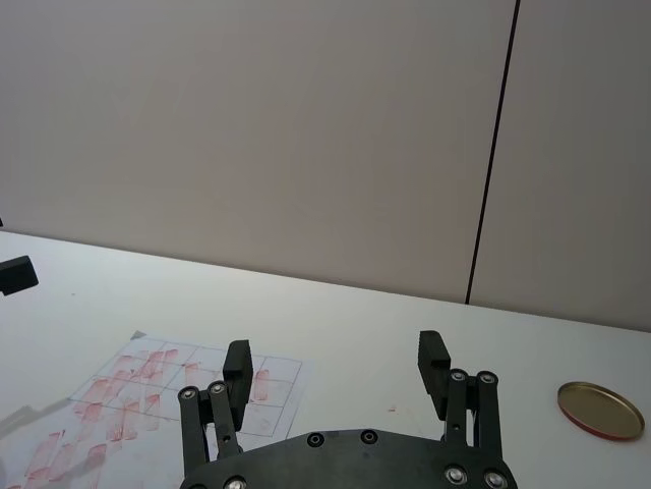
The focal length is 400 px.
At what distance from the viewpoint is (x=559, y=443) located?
340mm

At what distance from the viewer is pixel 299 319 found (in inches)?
19.73

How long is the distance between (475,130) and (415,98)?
0.261 ft

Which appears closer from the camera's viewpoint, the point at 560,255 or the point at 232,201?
the point at 560,255

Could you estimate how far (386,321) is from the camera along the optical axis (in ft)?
1.637

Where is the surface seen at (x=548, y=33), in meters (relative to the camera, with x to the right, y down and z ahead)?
(0.233, -0.219, 0.410)

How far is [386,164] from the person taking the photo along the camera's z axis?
1.666ft

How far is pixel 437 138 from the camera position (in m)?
0.479

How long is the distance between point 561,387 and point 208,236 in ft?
1.645

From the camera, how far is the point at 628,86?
1.337 ft

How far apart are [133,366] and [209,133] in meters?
0.318

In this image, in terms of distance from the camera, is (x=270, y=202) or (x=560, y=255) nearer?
(x=560, y=255)

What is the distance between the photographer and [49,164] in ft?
2.156

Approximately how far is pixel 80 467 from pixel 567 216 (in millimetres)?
545

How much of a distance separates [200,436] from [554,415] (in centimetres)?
36.7

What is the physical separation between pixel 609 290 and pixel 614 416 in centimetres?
17.9

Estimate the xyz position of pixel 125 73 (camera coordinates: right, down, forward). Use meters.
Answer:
(-0.279, -0.240, 0.559)

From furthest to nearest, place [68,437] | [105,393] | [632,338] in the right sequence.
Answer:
[632,338], [105,393], [68,437]

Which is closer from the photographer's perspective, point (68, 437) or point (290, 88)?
point (68, 437)

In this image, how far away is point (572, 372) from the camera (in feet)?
1.372

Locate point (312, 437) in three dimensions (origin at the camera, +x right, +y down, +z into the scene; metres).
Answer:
(-0.003, 0.051, 0.106)

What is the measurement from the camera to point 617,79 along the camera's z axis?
0.408 m

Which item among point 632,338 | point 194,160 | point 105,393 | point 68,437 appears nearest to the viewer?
point 68,437
